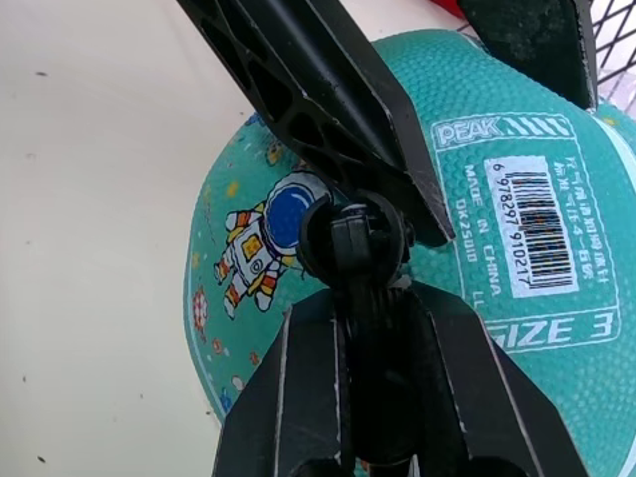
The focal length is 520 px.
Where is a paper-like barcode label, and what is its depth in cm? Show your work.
Pixel: (539, 253)
Edges: (517, 157), (547, 294)
Span in the image = sqrt((547 - 517)^2 + (294 - 157)^2) = 140 px
Physical span: about 3.0 cm
Depth = focal length * physical span / span in the image = 520 * 3.0 / 140 = 11.1 cm
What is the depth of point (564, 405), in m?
0.105
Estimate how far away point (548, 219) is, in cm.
10.6
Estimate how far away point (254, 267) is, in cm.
11.8
